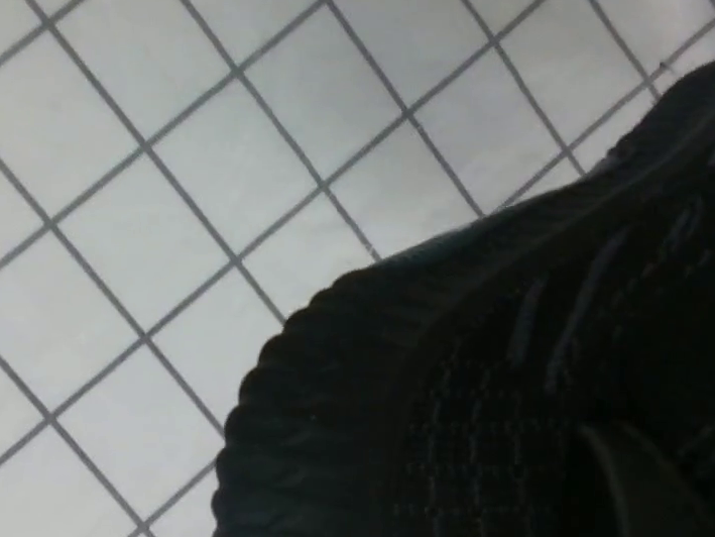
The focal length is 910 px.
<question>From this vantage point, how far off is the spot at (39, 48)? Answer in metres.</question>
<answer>0.283</answer>
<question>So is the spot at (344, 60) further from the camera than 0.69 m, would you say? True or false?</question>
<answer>False</answer>
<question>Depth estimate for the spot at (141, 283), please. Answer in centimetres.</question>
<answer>29.8</answer>
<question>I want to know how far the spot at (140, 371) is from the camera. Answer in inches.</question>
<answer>11.8</answer>
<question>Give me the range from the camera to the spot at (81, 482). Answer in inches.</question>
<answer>11.7</answer>
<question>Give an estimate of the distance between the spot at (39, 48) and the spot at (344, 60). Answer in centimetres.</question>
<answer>10.1</answer>
